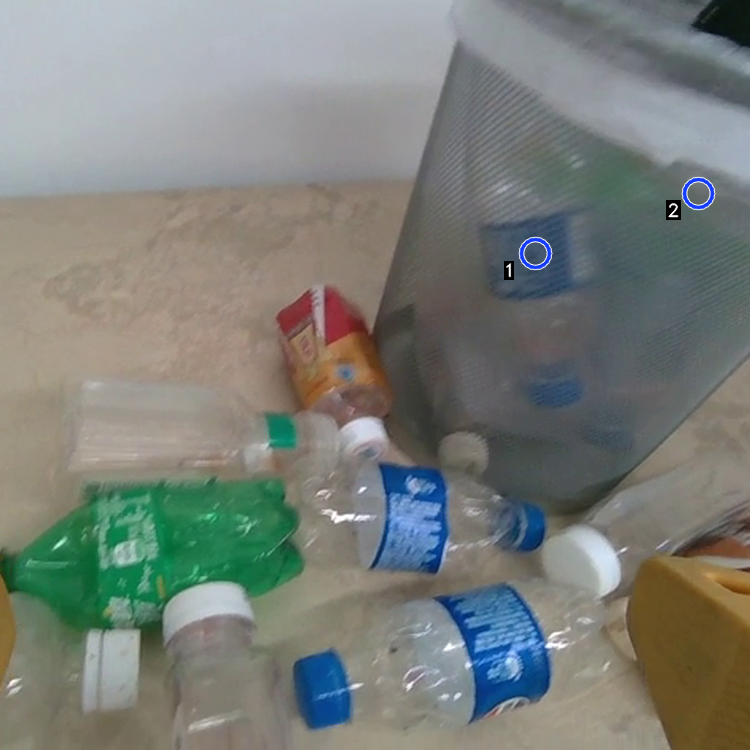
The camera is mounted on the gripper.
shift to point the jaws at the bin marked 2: Right: 15.6cm, up: 2.5cm
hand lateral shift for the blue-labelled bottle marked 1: Right: 11.0cm
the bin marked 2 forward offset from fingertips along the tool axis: 18.6cm
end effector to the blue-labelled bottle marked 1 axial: 23.2cm
